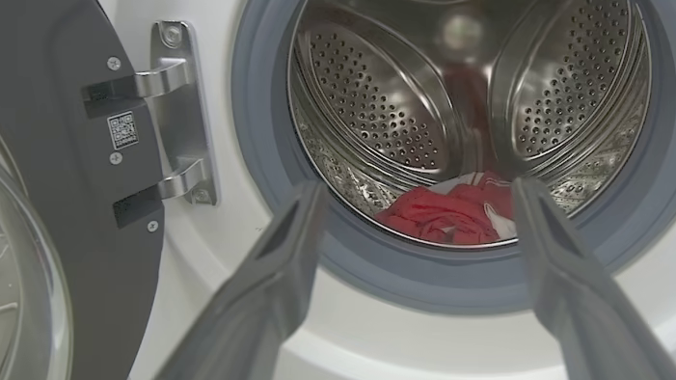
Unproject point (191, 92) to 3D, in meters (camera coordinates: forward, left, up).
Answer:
(0.361, 0.104, 0.071)

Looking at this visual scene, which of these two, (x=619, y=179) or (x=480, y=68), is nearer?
(x=619, y=179)

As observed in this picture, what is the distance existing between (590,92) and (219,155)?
0.553 m

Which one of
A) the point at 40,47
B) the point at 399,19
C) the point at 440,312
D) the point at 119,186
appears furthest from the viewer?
the point at 399,19

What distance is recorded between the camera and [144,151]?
0.335m

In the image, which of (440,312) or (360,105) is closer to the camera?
(440,312)

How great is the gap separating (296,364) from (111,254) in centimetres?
19.5

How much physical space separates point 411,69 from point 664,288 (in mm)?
465

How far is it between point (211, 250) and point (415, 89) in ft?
1.345

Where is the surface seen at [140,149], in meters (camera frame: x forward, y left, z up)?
(0.332, 0.125, 0.027)

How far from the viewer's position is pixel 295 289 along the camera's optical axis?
0.297ft

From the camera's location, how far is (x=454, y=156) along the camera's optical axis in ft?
2.475

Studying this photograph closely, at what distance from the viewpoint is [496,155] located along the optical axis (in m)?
0.737

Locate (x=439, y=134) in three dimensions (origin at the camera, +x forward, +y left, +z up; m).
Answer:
(0.744, -0.159, 0.088)

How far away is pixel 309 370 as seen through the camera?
1.484 ft

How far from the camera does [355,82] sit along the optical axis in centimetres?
74.0

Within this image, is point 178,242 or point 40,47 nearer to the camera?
point 40,47

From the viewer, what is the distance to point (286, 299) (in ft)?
0.288

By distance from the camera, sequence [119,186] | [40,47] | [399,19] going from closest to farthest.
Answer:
[40,47] → [119,186] → [399,19]

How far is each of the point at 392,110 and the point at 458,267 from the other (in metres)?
0.370

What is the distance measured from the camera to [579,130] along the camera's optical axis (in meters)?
0.682

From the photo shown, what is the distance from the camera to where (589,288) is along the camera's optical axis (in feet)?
0.225

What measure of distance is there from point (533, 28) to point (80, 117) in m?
0.572
